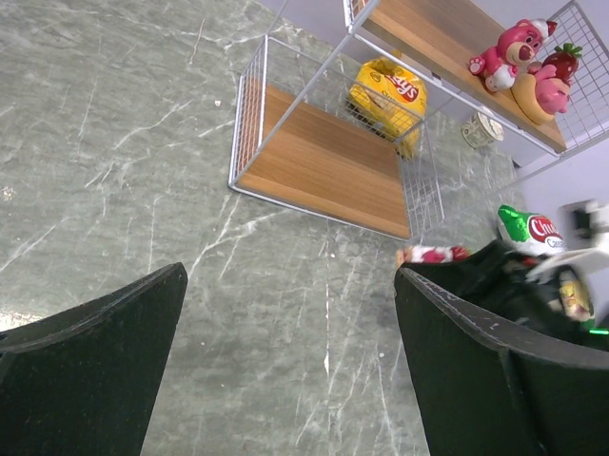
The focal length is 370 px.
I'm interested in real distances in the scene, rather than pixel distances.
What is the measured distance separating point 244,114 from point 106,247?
250 mm

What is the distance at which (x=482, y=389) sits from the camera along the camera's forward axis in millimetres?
75

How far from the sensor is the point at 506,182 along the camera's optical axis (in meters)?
0.90

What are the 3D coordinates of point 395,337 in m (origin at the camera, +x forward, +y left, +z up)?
(0.503, -0.125, -0.145)

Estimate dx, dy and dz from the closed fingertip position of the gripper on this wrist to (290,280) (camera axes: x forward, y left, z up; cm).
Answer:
(30.1, 0.9, -4.3)

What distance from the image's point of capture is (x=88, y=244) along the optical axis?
1.133 feet

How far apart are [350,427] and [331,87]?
1.752ft

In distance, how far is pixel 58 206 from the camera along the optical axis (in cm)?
34.5

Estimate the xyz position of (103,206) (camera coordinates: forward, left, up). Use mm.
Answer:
(367, 198, 24)

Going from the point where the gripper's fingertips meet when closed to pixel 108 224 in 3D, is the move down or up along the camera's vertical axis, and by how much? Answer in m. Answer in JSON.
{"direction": "up", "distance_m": 0.023}

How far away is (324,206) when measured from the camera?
0.51 metres

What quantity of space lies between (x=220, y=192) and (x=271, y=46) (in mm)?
316

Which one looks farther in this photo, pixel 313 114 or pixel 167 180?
pixel 313 114

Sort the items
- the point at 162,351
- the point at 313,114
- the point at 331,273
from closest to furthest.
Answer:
1. the point at 162,351
2. the point at 331,273
3. the point at 313,114

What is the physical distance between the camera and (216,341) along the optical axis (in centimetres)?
37.3

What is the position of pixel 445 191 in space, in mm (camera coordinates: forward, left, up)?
(728, -279, 76)

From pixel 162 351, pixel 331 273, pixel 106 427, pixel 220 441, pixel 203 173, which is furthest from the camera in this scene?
pixel 331 273

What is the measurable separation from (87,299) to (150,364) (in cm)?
25.4

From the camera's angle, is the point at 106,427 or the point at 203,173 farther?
the point at 203,173

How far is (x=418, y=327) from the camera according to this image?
0.12 meters

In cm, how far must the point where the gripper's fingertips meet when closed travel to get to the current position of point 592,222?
25.2

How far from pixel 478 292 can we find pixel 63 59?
48.5cm

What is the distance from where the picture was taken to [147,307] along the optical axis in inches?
4.53

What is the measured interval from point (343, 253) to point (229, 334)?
199 millimetres

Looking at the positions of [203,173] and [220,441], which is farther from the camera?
[203,173]

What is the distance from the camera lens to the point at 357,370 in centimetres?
44.9

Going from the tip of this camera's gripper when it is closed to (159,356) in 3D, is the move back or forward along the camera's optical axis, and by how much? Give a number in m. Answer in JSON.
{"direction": "back", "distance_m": 0.024}
